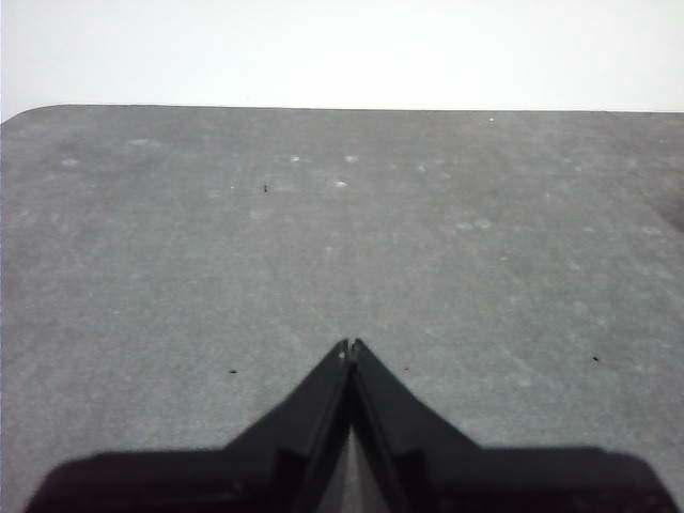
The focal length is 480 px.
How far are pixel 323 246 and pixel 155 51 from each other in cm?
44.3

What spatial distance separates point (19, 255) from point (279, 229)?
19.6 cm

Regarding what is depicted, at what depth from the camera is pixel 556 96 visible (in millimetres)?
744

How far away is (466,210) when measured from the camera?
464 millimetres

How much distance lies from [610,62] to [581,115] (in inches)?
3.33

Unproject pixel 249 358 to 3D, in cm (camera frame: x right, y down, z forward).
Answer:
(-6.0, 6.0, 28.9)

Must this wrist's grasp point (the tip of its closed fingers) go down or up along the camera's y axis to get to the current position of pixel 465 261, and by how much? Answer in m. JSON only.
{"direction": "up", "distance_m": 0.024}

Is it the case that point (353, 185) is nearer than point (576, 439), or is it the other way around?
point (576, 439)

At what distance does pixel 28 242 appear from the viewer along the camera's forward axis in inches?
15.15

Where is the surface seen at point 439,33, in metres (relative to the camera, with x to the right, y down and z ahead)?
(0.124, -0.312, 0.678)

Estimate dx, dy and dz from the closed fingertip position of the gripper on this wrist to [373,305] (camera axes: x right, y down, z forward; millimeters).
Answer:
(16, 6, 204)

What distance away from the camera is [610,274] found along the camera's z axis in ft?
1.25

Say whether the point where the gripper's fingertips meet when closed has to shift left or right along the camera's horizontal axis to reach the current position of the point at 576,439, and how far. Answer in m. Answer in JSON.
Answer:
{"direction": "right", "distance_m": 0.117}

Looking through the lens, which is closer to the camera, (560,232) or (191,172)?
(560,232)

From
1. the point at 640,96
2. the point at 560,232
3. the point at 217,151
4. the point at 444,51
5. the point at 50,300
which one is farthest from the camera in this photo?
the point at 640,96

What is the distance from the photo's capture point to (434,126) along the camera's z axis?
671 millimetres

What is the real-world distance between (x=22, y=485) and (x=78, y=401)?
49 mm

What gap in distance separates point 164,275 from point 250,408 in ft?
0.47

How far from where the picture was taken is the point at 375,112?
2.343 feet

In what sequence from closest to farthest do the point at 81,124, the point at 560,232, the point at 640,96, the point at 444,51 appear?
the point at 560,232
the point at 81,124
the point at 444,51
the point at 640,96

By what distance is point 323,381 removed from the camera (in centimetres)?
10.4

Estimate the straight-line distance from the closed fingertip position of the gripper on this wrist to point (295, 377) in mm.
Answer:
155

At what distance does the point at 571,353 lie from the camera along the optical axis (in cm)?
30.5

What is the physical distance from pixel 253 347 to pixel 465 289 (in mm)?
159

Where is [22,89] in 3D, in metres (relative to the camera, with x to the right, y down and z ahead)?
(-0.449, -0.231, 0.667)

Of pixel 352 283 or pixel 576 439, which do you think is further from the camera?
pixel 352 283

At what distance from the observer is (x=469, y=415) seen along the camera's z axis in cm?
26.1
